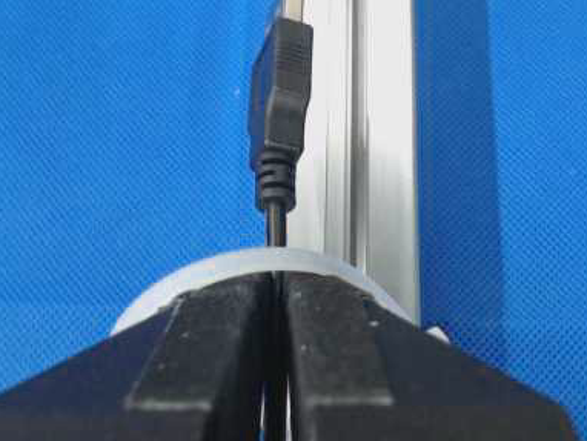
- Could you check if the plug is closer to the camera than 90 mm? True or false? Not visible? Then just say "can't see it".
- False.
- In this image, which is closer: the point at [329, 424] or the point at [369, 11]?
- The point at [329, 424].
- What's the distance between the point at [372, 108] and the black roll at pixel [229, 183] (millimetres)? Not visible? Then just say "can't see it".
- can't see it
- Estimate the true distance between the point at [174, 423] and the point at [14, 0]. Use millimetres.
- 219 mm.
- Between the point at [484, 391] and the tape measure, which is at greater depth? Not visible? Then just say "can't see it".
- can't see it
